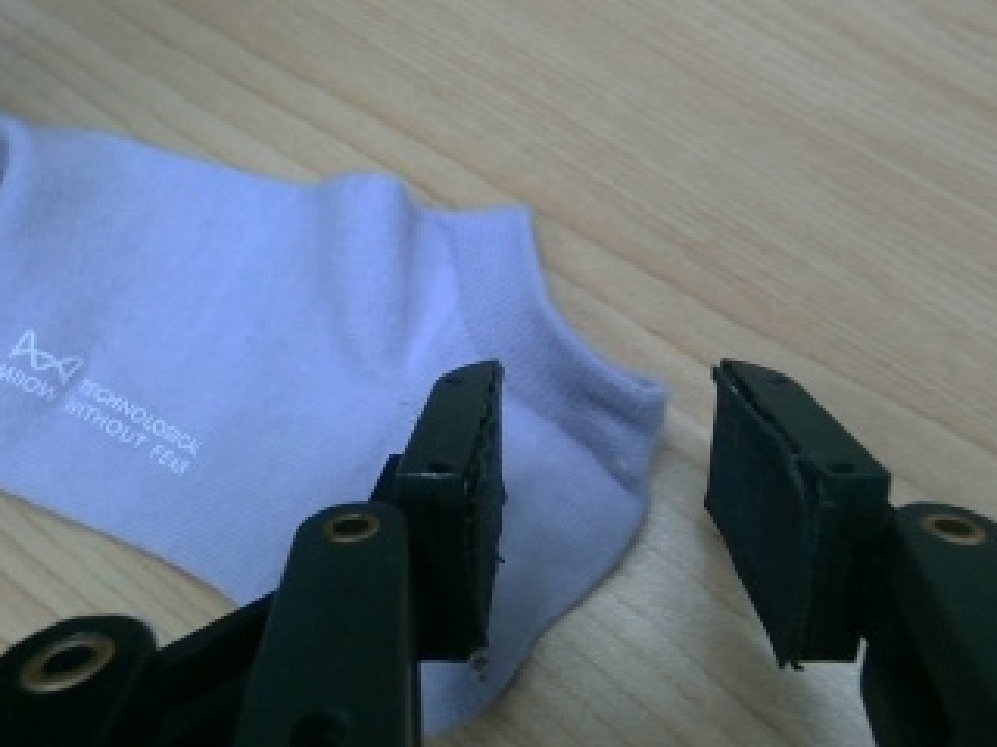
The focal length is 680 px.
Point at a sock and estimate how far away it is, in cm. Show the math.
Position in the image: (182, 325)
Endpoints: (161, 554), (376, 175)
Apparent size = √((376 - 161)² + (554 - 175)²) = 436 px
Real size ≈ 8.1 cm
Distance from the camera = focal length × real size / apparent size = 680 × 8.1 / 436 = 12.6 cm
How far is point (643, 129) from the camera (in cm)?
15.5
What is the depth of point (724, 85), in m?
0.159
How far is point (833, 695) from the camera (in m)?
0.102
